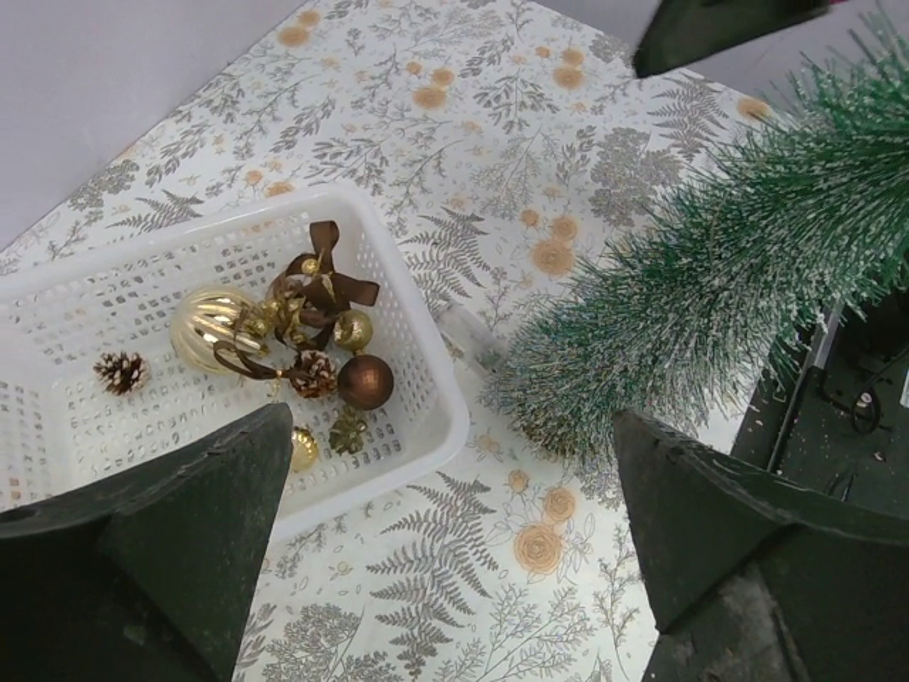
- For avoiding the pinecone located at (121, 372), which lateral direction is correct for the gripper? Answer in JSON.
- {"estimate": "right"}
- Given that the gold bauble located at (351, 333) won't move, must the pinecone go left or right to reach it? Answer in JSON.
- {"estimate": "right"}
